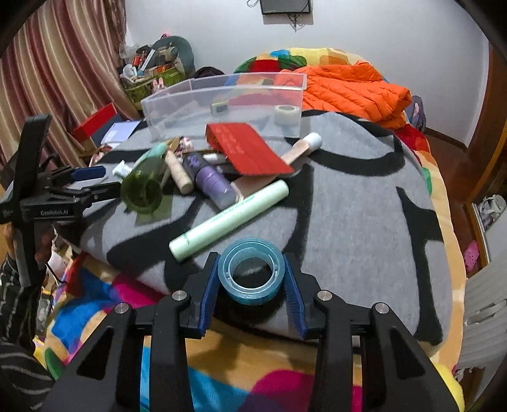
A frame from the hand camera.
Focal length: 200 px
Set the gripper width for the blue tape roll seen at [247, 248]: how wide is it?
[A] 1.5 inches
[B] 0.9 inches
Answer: [A] 1.5 inches
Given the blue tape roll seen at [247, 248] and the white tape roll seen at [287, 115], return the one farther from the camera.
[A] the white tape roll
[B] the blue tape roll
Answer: [A] the white tape roll
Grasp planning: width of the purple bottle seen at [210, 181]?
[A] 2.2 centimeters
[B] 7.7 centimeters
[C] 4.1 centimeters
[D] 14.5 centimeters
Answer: [A] 2.2 centimeters
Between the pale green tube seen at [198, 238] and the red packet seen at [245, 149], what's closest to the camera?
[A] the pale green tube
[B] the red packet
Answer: [A] the pale green tube
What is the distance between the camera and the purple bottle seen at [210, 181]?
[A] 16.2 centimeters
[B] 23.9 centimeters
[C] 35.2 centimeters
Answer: [A] 16.2 centimeters
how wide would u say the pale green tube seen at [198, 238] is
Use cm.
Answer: 1.6 centimeters
